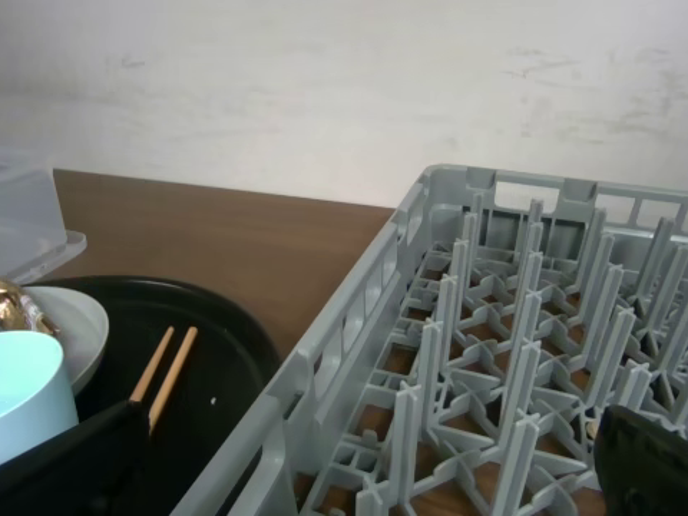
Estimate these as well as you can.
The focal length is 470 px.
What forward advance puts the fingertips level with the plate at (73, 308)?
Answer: 25.4cm
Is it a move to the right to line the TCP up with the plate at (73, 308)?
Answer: nope
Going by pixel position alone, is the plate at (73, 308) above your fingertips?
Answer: yep
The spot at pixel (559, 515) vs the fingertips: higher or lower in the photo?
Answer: lower
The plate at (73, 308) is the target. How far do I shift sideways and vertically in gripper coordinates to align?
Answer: left: 24.5cm, down: 12.5cm
